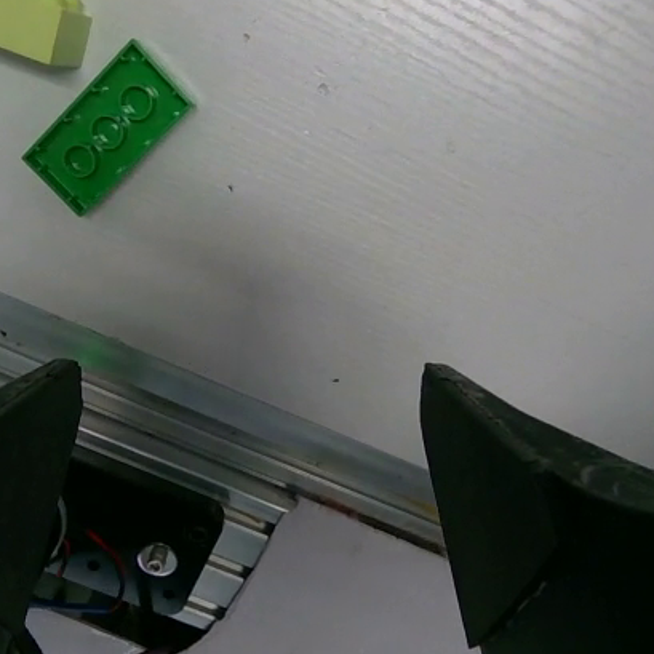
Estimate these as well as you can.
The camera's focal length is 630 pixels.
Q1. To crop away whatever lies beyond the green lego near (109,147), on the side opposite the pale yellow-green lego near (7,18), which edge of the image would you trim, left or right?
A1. Right.

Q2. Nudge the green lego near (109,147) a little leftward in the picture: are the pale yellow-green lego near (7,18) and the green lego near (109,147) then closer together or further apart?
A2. Closer together.

